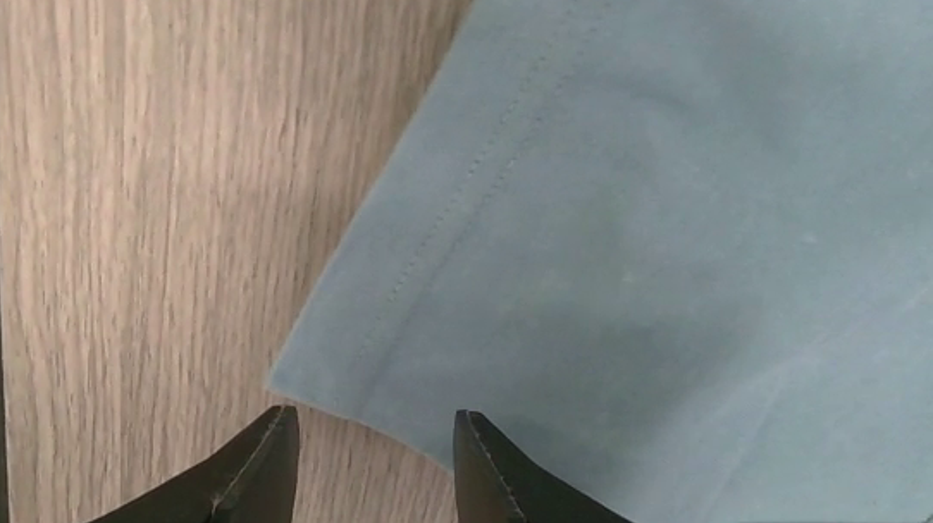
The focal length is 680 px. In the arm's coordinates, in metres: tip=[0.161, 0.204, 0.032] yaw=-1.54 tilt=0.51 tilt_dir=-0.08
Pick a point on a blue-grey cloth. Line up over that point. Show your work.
Blue-grey cloth: pixel (641, 241)
Where the gripper would land: (368, 385)
Offset right in the image ≈ 0.064 m
Offset up in the image ≈ 0.037 m
Image right, in the arm's axes = (cos(yaw), sin(yaw)) = (cos(-1.54), sin(-1.54)) = (0.031, -1.000)
Image up, in the arm's axes = (-sin(yaw), cos(yaw)) = (1.000, 0.031)
Move = offset right · image right + offset up · image up = 0.064 · (0.031, -1.000) + 0.037 · (1.000, 0.031) = (0.039, -0.063) m
Goal = tip + move = (0.161, 0.204) + (0.039, -0.063) = (0.200, 0.141) m
Length of the move = √(0.039² + (-0.063)²) = 0.074 m
Lined up to begin with (within 0.02 m)? 0.074 ≥ 0.02, so no
